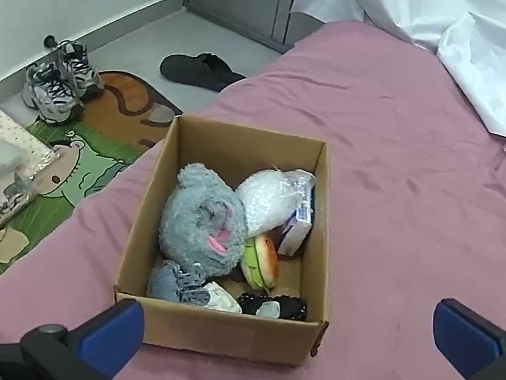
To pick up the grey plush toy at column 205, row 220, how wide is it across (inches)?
3.0
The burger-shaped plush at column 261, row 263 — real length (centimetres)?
5.0
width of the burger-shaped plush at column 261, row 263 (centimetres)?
3.4
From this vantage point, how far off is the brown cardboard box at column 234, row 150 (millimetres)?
447
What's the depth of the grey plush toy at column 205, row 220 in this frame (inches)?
15.5
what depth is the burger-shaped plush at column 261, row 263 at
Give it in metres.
0.392
